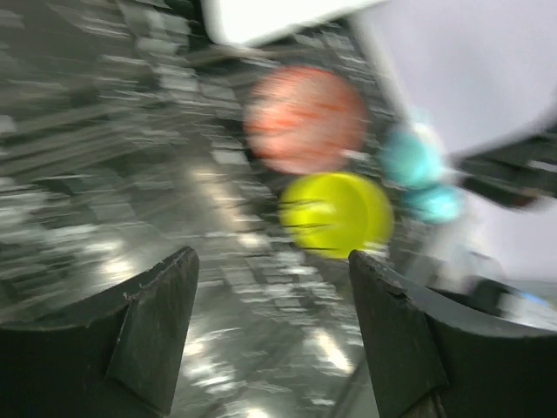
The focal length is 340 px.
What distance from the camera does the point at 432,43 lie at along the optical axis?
0.64 m

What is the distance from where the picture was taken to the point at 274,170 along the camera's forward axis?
0.46m

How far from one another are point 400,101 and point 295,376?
1.759ft

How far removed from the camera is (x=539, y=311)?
50.4 centimetres

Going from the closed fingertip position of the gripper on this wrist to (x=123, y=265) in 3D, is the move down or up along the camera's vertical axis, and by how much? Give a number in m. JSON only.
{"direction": "down", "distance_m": 0.032}

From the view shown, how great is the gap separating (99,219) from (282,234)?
22.2 cm

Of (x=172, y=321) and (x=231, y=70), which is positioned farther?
(x=231, y=70)

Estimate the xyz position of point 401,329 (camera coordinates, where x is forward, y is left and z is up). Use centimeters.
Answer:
(8.9, -3.2, -3.1)

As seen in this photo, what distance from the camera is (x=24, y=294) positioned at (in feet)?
0.92

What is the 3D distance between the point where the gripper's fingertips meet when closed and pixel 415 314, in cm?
7.7

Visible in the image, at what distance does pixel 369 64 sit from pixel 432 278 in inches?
16.96

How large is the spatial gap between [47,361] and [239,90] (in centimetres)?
42.2

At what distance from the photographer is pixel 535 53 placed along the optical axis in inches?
22.00

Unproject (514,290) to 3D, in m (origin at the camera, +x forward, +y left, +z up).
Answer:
(0.540, -0.378, -0.126)

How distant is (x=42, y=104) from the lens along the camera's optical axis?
29.9 centimetres

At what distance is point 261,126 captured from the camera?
1.284ft

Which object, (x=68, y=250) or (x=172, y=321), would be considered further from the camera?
(x=68, y=250)

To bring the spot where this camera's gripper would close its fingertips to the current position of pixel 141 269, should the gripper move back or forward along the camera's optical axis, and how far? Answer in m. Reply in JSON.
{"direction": "forward", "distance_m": 0.191}

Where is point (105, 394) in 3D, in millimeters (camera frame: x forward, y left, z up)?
(69, 36, -37)

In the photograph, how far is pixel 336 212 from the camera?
0.41 m

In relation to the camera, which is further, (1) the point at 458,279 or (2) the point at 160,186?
(1) the point at 458,279

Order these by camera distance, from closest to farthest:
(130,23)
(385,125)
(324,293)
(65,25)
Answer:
(65,25)
(130,23)
(324,293)
(385,125)

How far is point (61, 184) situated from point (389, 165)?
47.9cm

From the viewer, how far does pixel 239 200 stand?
419 mm

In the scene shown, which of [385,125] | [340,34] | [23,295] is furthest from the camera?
[385,125]

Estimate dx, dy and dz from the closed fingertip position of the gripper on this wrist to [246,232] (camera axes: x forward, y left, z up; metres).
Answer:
(0.272, 0.039, -0.006)

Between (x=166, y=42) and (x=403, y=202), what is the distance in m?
0.48
